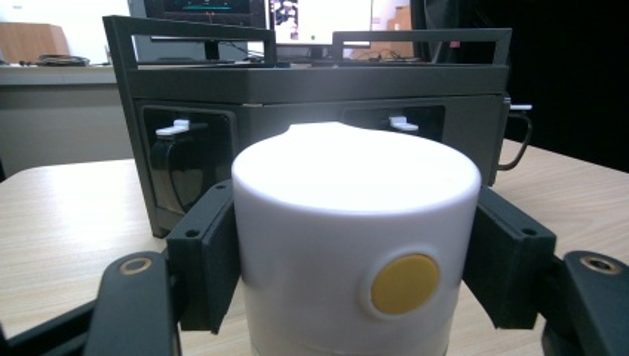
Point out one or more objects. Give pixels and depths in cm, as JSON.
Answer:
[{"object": "round yellow button", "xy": [404, 284], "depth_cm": 6.5}]

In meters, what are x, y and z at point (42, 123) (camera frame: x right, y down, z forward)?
(-1.100, -0.220, 1.295)

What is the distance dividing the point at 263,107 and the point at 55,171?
43.8 centimetres

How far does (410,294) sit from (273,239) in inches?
1.20

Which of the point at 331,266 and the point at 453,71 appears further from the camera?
the point at 453,71

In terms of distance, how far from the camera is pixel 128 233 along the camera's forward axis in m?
0.293

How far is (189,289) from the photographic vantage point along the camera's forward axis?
2.83 inches

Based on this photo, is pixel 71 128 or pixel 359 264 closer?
pixel 359 264

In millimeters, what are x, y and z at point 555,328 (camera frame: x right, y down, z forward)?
(50, 31, 66)

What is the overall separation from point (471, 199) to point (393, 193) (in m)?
0.018

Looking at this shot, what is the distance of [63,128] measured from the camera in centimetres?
132.6

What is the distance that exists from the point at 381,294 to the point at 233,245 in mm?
41

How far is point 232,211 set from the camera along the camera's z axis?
0.085 m

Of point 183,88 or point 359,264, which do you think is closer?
point 359,264

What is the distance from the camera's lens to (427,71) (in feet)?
0.730

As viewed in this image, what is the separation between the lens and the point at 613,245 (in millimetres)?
261

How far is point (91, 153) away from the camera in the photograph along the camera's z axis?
139.7 cm

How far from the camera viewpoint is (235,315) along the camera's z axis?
0.196 metres
